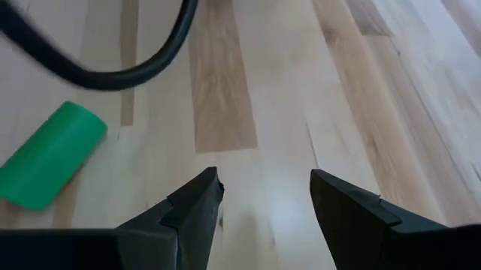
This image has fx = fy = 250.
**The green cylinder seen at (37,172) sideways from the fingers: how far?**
123 mm left

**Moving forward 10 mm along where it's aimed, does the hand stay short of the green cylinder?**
yes

